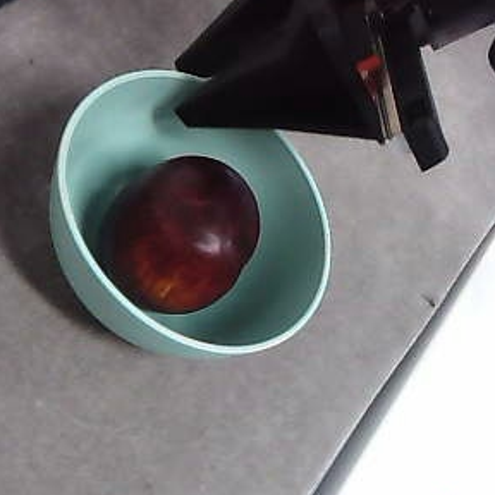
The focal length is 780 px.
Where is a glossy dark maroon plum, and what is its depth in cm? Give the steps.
Position in the image: (183, 227)
Endpoints: (141, 177), (223, 294)
Size in the image = √((223 − 141)² + (294 − 177)²) = 143 px
Real size ≈ 5.6 cm
Depth = focal length × real size ÷ size in the image = 780 × 5.6 ÷ 143 = 30.5 cm
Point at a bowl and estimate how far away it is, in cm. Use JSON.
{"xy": [126, 129], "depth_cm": 32.4}
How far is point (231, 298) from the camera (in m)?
0.347
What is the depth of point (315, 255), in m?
0.332
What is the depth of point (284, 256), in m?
0.343
